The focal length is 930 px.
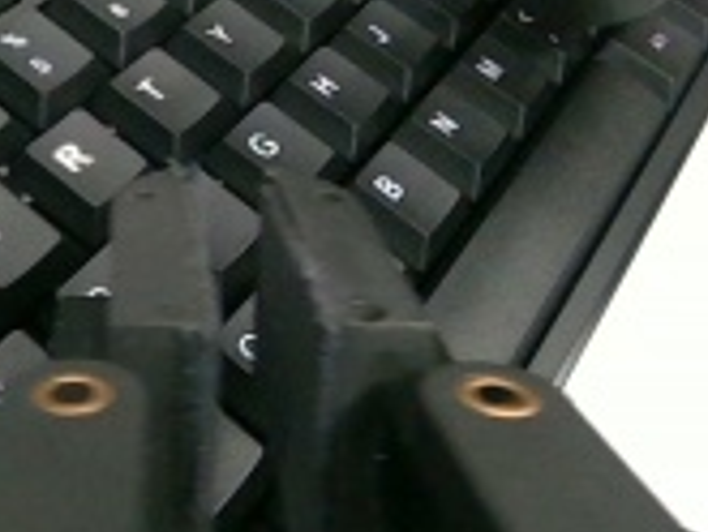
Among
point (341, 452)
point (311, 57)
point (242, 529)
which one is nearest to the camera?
point (341, 452)

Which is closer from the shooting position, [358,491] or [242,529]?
[358,491]

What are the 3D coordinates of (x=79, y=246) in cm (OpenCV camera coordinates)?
(-3.9, -0.3, 12.7)

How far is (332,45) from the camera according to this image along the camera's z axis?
164 millimetres

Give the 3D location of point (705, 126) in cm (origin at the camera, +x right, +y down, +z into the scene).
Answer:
(7.2, -3.0, 21.6)

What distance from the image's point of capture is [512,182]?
6.41 inches

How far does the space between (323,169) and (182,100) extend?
2.5cm

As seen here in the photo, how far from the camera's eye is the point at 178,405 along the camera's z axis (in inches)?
2.77

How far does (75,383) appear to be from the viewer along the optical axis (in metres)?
0.063

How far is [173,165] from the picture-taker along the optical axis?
0.140 m

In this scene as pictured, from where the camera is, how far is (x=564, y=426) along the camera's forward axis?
2.73 inches

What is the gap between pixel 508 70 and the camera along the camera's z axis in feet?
0.579

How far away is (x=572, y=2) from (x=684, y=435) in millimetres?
75

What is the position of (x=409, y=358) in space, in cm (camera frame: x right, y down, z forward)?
(0.4, 0.7, 7.4)

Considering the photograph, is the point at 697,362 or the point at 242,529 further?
the point at 697,362

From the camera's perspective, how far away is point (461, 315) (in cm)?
14.3

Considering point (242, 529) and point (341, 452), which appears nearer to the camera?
point (341, 452)

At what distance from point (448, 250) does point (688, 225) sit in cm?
6.4

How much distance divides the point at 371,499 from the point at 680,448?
4.07 inches

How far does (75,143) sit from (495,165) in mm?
72

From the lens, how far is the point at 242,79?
0.152 m

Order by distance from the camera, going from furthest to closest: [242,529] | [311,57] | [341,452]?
1. [311,57]
2. [242,529]
3. [341,452]
